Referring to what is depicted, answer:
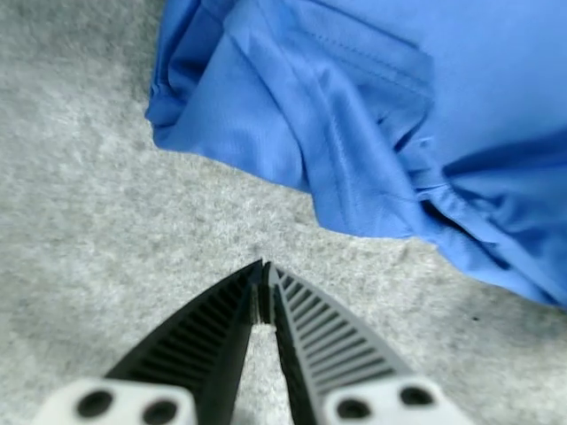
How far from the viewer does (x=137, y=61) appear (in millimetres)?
173

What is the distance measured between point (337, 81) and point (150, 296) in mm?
145

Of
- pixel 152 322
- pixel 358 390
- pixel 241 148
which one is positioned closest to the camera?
pixel 358 390

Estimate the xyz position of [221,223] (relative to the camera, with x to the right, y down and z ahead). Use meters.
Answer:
(-0.027, 0.007, 0.198)

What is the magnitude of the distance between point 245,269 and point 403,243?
0.341 ft

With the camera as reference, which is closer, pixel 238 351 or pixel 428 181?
pixel 238 351

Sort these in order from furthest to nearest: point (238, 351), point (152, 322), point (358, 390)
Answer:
point (152, 322)
point (238, 351)
point (358, 390)

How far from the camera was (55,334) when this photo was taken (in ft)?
0.749

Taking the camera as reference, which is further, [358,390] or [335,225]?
[335,225]

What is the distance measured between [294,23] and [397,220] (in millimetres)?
94

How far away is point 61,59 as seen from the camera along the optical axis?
0.174 metres

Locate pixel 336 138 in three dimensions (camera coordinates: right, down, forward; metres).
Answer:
(0.025, -0.029, 0.168)

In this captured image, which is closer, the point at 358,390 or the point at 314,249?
the point at 358,390

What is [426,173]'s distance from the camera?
17.9 centimetres

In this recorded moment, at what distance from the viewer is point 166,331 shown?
0.303ft

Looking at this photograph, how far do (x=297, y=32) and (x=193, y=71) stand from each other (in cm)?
4.6

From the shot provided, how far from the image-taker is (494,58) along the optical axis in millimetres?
164

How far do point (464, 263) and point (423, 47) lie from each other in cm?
10.0

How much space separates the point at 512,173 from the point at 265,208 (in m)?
0.111

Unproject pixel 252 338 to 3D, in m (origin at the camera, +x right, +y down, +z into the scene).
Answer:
(-0.013, 0.072, 0.224)

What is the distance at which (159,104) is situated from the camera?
0.172 metres

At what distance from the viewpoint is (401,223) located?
18.2 centimetres

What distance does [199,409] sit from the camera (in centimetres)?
7.5
